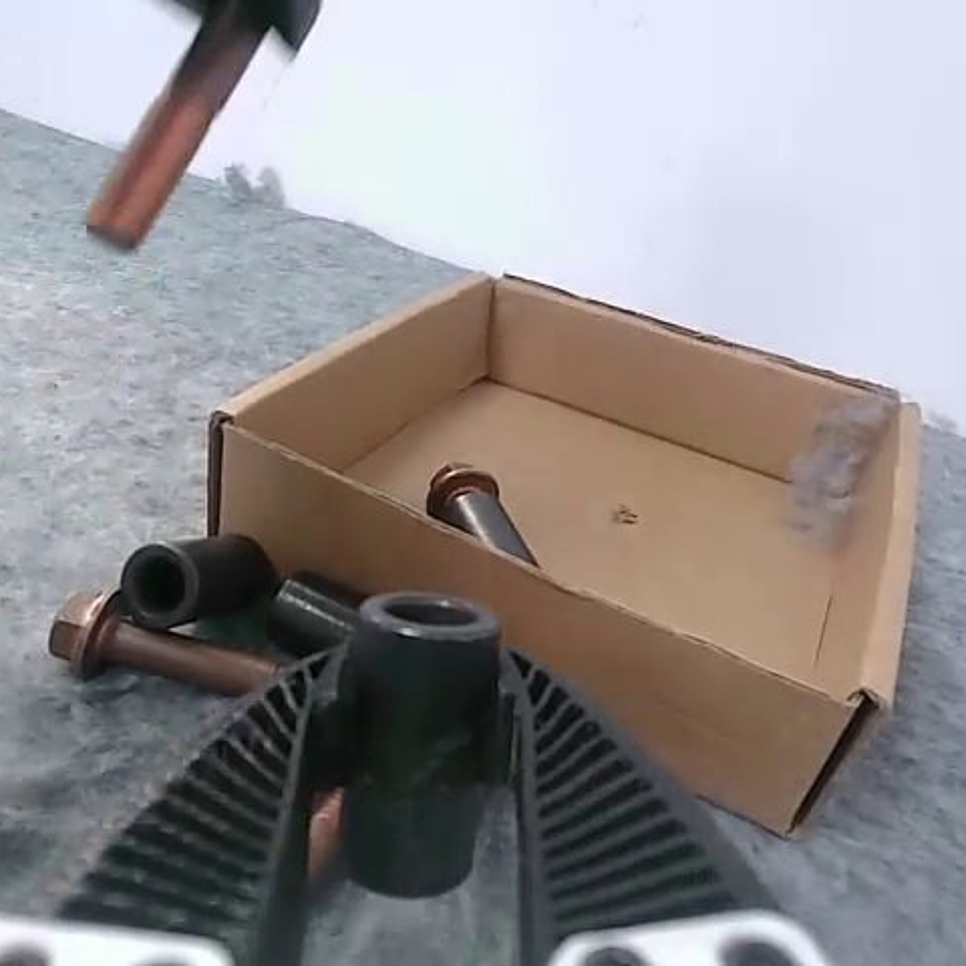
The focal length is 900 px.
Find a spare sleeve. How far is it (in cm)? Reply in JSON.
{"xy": [190, 580], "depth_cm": 18.8}
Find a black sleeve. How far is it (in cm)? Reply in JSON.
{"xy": [419, 775], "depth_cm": 11.1}
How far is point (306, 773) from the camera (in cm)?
9.9
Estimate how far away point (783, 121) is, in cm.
37.6
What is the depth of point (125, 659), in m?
0.187
